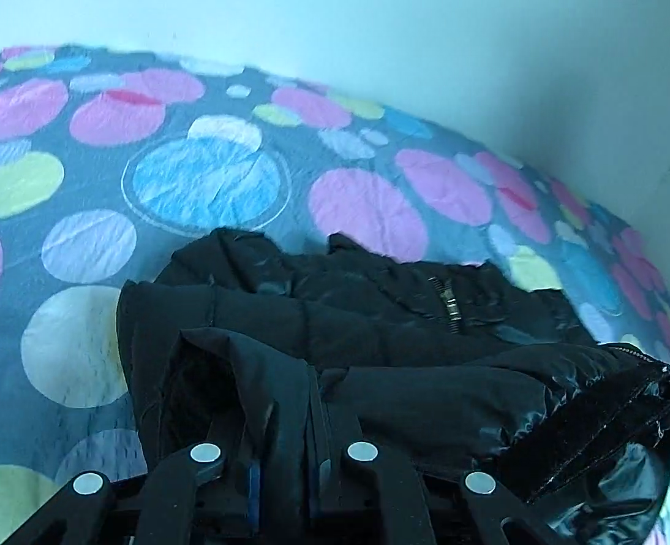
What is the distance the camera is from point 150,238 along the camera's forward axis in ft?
0.874

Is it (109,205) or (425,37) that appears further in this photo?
(425,37)

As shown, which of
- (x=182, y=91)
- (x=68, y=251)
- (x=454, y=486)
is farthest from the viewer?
(x=182, y=91)

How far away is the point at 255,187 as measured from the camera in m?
0.351

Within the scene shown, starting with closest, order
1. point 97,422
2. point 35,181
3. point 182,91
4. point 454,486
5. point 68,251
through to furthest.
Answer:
point 454,486 → point 97,422 → point 68,251 → point 35,181 → point 182,91

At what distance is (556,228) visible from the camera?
571 mm

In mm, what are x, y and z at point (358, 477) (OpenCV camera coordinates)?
(6, 43, 72)

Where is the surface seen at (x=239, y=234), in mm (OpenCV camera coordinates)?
(-63, -26, 248)

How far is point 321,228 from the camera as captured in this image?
345 mm

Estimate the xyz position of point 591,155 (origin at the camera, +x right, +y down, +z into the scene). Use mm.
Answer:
(631, -282, 731)

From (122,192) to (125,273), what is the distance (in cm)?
9.5

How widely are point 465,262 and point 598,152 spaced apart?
66.9 centimetres

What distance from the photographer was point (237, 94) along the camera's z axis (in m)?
0.479

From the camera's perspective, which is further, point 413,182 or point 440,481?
point 413,182

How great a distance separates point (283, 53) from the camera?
1.845ft

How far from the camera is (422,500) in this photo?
6.1cm

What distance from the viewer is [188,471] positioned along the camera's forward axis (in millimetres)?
65

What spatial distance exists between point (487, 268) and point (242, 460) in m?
0.328

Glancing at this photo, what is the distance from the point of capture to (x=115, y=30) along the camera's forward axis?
1.568ft

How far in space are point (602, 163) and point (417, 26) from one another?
583 millimetres

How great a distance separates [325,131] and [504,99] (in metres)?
0.419

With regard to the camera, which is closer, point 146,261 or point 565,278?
point 146,261

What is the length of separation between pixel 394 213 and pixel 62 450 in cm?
36.4
